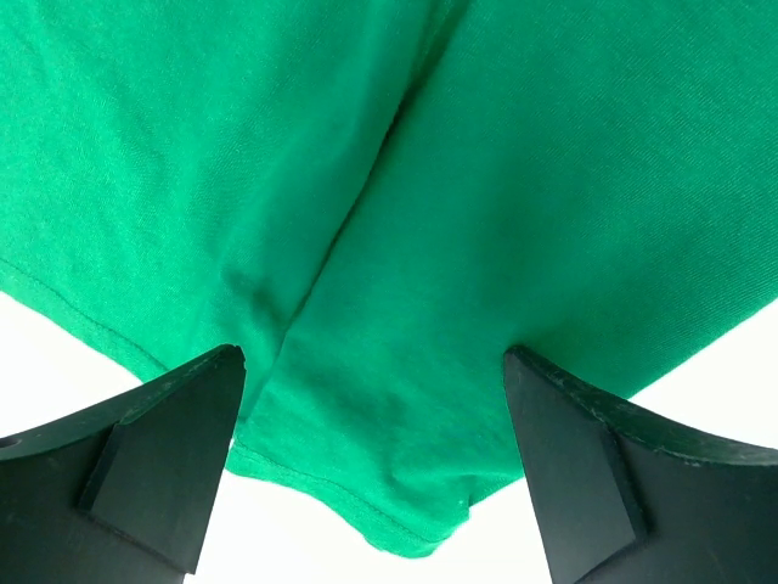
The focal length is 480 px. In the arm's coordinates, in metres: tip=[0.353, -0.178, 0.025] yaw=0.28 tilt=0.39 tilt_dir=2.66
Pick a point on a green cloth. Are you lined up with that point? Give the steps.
Green cloth: pixel (371, 194)
Going straight down, the gripper lands at: (376, 343)
Error right in the picture ≈ -0.001 m
Error up in the picture ≈ 0.049 m
Picture right, in the arm's axes = (cos(yaw), sin(yaw)) = (cos(0.28), sin(0.28)) = (0.961, 0.276)
Picture up, in the arm's axes = (-sin(yaw), cos(yaw)) = (-0.276, 0.961)
Move = error right × picture right + error up × picture up = -0.001 × (0.961, 0.276) + 0.049 × (-0.276, 0.961) = (-0.014, 0.047) m
Goal = tip + move = (0.353, -0.178) + (-0.014, 0.047) = (0.339, -0.131) m
Distance to move = √((-0.014)² + 0.047²) = 0.049 m
Lined up (within 0.02 m)? 0.049 ≥ 0.02, so no
